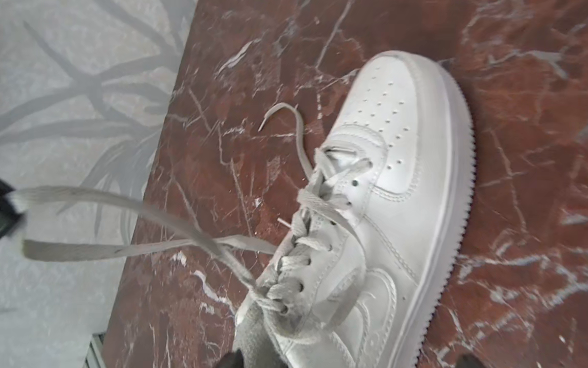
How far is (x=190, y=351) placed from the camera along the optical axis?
18.06 inches

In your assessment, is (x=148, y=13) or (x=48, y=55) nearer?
(x=48, y=55)

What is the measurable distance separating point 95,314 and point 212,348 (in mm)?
452

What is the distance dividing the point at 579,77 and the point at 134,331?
65.6 centimetres

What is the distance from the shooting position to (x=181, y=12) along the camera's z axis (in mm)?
743

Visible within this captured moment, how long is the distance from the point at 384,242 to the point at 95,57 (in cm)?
67.6

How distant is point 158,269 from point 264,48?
0.358 meters

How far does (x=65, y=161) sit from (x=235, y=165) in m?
0.398

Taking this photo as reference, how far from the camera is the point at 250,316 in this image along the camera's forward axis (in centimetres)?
19.2

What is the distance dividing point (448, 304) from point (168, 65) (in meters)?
0.704

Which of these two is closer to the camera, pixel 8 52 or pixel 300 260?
pixel 300 260

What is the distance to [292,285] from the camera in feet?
0.621

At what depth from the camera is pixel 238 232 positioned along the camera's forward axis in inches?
16.84

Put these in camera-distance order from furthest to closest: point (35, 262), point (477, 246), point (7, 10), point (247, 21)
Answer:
point (35, 262) → point (7, 10) → point (247, 21) → point (477, 246)

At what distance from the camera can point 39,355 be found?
2.361 feet

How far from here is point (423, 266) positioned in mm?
200

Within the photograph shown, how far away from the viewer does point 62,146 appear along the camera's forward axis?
67.9cm

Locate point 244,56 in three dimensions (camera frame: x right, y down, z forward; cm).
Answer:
(-6.7, -17.0, 50.3)

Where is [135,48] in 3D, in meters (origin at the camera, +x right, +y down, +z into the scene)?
(-0.297, -0.245, 0.711)

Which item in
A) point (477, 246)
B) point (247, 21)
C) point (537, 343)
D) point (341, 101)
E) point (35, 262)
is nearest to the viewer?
point (537, 343)

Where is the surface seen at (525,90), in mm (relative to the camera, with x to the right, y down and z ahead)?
(147, -56, 200)

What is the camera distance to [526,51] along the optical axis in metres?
0.203

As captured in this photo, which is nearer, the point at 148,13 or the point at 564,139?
the point at 564,139
